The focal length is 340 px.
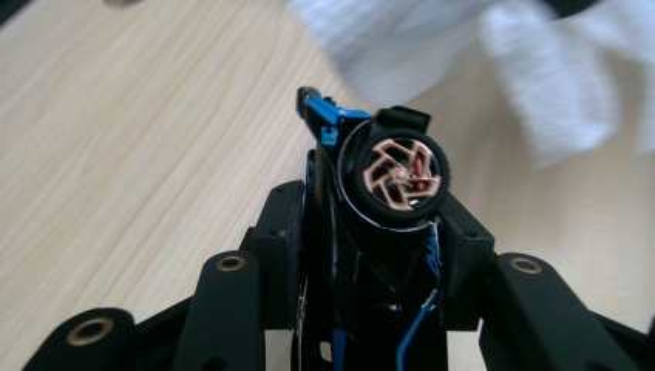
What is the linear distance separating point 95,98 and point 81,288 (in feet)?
0.434

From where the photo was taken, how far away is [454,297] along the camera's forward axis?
2.80 inches

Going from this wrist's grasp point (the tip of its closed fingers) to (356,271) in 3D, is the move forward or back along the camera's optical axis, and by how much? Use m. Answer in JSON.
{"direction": "back", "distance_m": 0.039}

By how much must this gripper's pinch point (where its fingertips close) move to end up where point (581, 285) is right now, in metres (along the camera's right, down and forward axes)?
(0.096, 0.035, 0.025)

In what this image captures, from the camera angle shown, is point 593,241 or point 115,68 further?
point 115,68

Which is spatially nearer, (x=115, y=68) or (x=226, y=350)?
(x=226, y=350)

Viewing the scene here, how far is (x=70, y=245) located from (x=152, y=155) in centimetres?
6.4

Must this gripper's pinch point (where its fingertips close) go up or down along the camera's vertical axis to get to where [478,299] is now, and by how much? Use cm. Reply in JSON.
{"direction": "down", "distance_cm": 1.8}

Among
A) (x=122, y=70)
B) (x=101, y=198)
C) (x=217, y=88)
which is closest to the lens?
(x=101, y=198)

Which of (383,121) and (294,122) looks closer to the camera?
(383,121)

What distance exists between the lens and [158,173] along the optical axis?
7.54 inches

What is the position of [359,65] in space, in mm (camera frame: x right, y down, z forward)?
(8, -29, 82)

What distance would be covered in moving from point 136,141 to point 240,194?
8.2cm

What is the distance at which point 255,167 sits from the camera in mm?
185

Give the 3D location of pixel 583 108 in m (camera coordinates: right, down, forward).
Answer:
(0.062, -0.018, 0.079)

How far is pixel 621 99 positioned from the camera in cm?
17.4

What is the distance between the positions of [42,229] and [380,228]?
204 millimetres

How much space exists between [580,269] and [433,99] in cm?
10.8

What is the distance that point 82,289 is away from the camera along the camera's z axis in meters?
0.166

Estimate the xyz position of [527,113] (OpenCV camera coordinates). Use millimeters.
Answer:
(48, -17, 79)

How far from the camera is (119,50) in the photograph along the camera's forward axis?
24.8cm

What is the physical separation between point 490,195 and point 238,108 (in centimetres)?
15.0

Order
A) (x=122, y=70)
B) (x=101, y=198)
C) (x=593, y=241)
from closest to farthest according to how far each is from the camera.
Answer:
(x=593, y=241)
(x=101, y=198)
(x=122, y=70)

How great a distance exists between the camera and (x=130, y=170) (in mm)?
195

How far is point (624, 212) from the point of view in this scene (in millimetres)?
149

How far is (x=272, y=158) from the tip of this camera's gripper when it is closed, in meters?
0.087

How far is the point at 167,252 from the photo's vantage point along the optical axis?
0.169 meters
